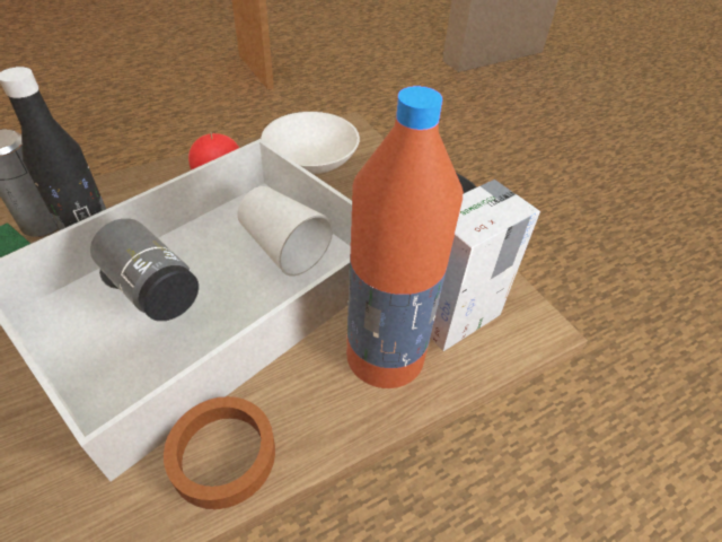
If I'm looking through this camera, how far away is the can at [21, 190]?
around 62.4 cm
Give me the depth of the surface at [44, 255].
around 58.0 cm
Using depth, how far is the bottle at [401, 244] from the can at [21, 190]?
around 50.6 cm
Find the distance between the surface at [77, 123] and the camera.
around 227.1 cm
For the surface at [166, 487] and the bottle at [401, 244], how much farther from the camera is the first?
around 7.7 cm
